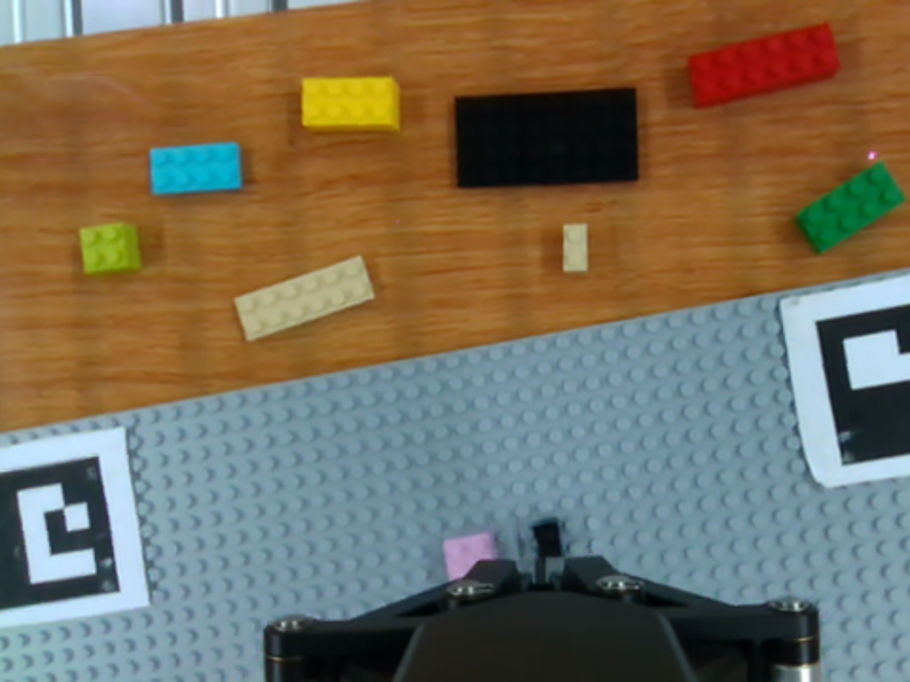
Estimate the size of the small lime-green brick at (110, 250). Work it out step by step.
Real span: about 1.7 cm
Edge pixels: (107, 227), (113, 274)
Apparent span = sqrt((113 - 107)^2 + (274 - 227)^2) = 47 px
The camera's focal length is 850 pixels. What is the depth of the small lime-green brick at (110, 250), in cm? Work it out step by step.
Depth = focal length * real span / apparent span = 850 * 1.7 / 47 = 30.7 cm
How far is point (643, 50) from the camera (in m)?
0.304
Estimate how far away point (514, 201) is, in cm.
30.7
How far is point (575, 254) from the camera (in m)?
0.295
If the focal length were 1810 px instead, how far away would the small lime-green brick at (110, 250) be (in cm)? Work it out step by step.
Depth = focal length * real span / apparent span = 1810 * 1.7 / 47 = 65.5 cm
